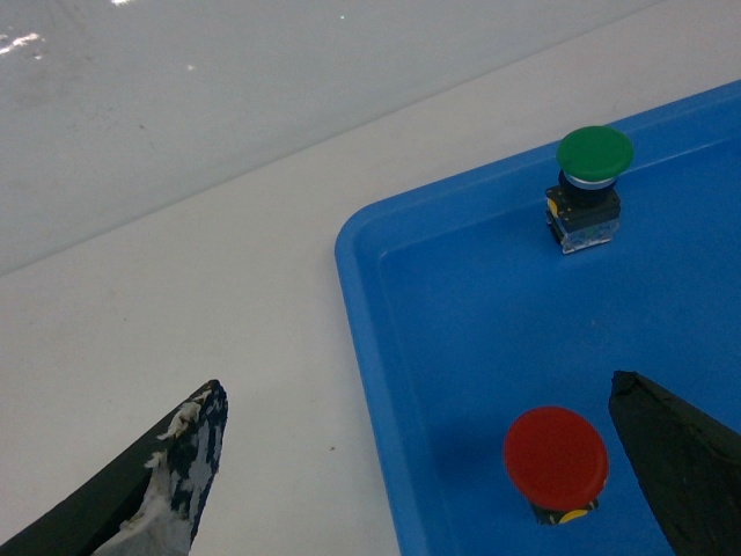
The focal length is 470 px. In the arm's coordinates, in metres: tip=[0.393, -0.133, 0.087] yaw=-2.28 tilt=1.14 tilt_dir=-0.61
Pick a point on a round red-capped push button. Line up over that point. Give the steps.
Round red-capped push button: at (557, 463)
Spot straight below the gripper: (477, 515)
Error right in the image ~ 0.035 m
Error up in the image ~ 0.005 m
Image right, in the arm's axes = (cos(yaw), sin(yaw)) = (cos(-2.28), sin(-2.28)) = (-0.651, -0.759)
Image up, in the arm's axes = (-sin(yaw), cos(yaw)) = (0.759, -0.651)
Move = error right * image right + error up * image up = 0.035 * (-0.651, -0.759) + 0.005 * (0.759, -0.651) = (-0.019, -0.030) m
Goal = tip + move = (0.393, -0.133) + (-0.019, -0.030) = (0.374, -0.163) m
Length of the move = sqrt((-0.019)**2 + (-0.030)**2) = 0.036 m
Already lined up (within 0.02 m)? 0.036 >= 0.02, so no
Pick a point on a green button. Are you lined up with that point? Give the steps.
Green button: at (593, 153)
Spot straight below the gripper: (477, 515)
Error right in the image ~ 0.087 m
Error up in the image ~ 0.160 m
Image right, in the arm's axes = (cos(yaw), sin(yaw)) = (cos(-2.28), sin(-2.28)) = (-0.651, -0.759)
Image up, in the arm's axes = (-sin(yaw), cos(yaw)) = (0.759, -0.651)
Move = error right * image right + error up * image up = 0.087 * (-0.651, -0.759) + 0.160 * (0.759, -0.651) = (0.065, -0.170) m
Goal = tip + move = (0.393, -0.133) + (0.065, -0.170) = (0.458, -0.303) m
Length of the move = sqrt(0.065**2 + (-0.170)**2) = 0.182 m
Lined up (within 0.02 m)? 0.182 >= 0.02, so no
